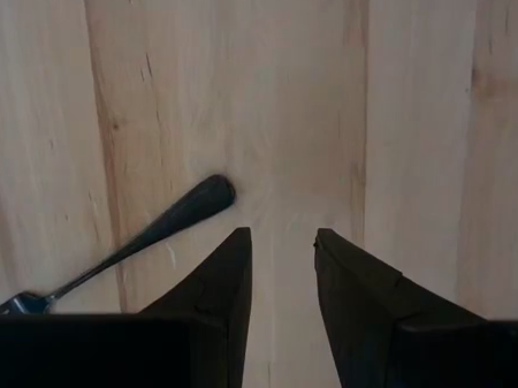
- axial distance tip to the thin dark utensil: 0.088 m.
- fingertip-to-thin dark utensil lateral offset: 0.035 m to the left.
